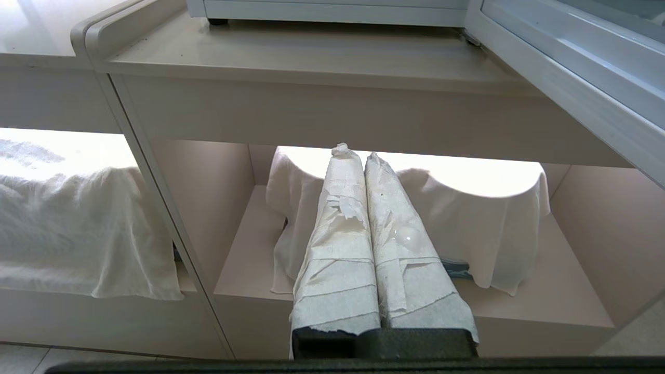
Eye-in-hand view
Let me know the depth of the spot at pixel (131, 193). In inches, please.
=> 26.2 inches
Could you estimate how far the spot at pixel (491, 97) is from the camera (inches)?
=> 14.3 inches
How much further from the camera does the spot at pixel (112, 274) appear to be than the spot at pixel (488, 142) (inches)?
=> 12.0 inches
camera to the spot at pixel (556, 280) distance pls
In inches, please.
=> 29.5 inches
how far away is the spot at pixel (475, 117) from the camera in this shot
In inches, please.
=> 15.0 inches
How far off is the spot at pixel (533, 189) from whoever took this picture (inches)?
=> 23.8 inches
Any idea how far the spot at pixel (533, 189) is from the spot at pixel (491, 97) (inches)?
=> 12.8 inches
